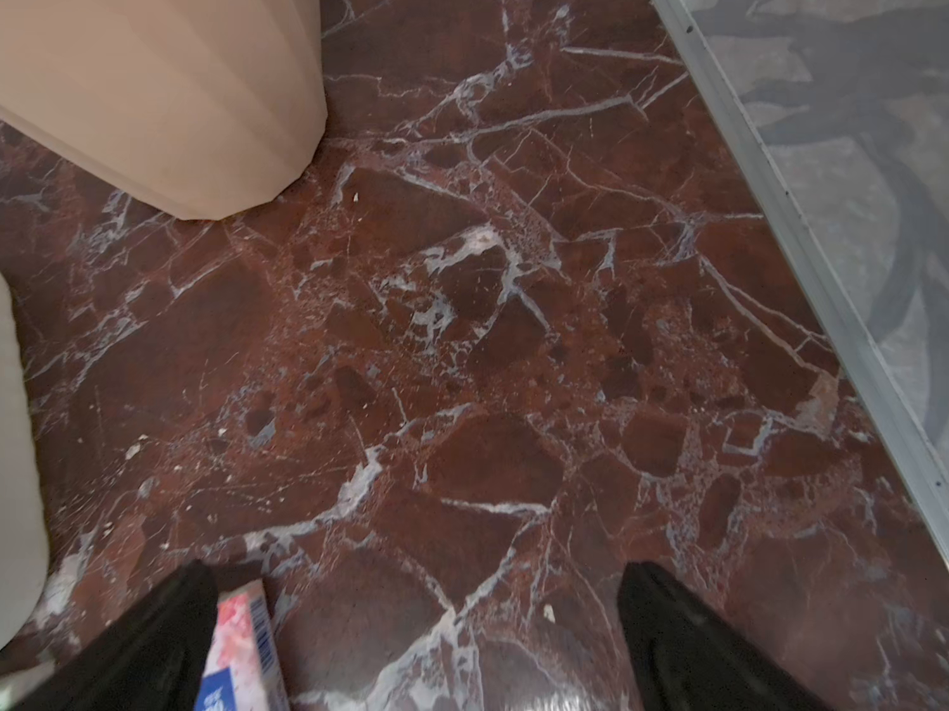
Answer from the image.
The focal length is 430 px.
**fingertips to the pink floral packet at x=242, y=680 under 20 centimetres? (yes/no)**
yes

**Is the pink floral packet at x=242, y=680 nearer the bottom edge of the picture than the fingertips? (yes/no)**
yes

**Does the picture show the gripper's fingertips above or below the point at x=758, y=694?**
above

